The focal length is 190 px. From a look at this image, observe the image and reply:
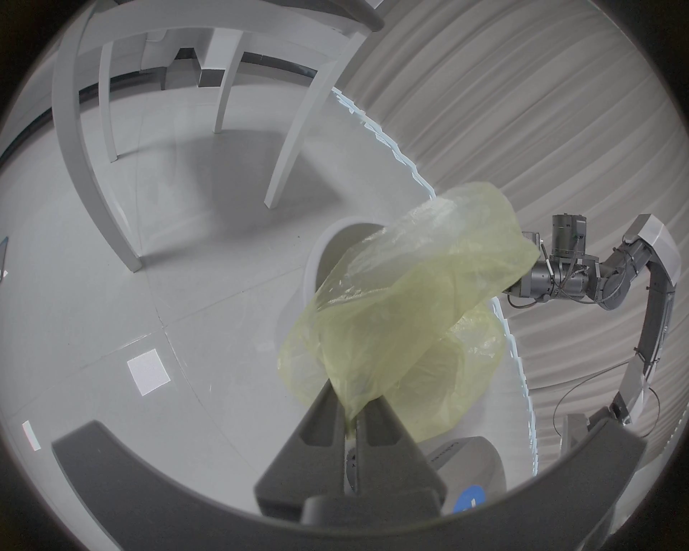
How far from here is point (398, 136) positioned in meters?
1.18

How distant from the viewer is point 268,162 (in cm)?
50.1

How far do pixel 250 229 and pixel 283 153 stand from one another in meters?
0.18

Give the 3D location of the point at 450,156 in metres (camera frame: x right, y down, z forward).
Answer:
(0.703, -0.803, 1.003)

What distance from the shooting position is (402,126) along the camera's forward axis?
1.12 metres

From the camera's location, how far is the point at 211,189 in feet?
1.21

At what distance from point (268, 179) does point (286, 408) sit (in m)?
0.56

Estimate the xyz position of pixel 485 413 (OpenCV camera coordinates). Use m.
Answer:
(0.646, 0.628, 0.602)

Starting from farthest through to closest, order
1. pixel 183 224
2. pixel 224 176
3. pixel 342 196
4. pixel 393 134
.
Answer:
pixel 393 134 → pixel 342 196 → pixel 224 176 → pixel 183 224

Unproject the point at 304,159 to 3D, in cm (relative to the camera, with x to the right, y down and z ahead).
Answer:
(-14.7, -42.3, 59.6)

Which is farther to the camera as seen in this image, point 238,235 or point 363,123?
point 363,123

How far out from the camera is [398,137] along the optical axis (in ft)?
3.90

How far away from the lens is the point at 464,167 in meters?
0.99

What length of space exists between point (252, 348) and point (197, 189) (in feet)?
1.28

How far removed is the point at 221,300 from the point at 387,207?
0.70 meters

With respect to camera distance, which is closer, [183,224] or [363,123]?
[183,224]

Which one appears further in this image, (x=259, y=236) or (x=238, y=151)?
(x=238, y=151)

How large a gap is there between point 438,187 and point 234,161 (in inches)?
49.64

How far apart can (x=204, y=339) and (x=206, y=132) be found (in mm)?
630

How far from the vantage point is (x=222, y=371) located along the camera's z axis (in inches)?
10.12

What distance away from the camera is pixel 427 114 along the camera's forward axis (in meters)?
0.97

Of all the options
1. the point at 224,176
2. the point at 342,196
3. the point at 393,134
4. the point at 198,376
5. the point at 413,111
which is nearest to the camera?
the point at 198,376

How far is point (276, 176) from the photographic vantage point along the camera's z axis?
1.180 ft
